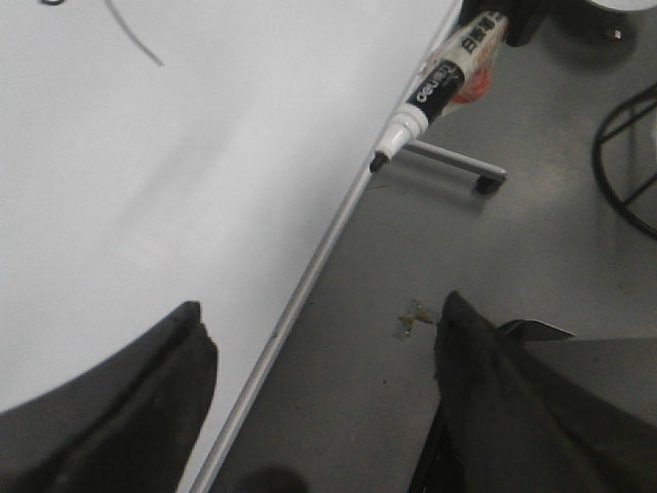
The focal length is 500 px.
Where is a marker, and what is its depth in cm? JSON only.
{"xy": [468, 48], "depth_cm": 21.4}
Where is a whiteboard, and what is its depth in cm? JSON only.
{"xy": [201, 177], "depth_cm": 38.6}
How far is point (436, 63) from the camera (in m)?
0.215
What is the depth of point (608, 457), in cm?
6.3
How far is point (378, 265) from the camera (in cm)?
120.9
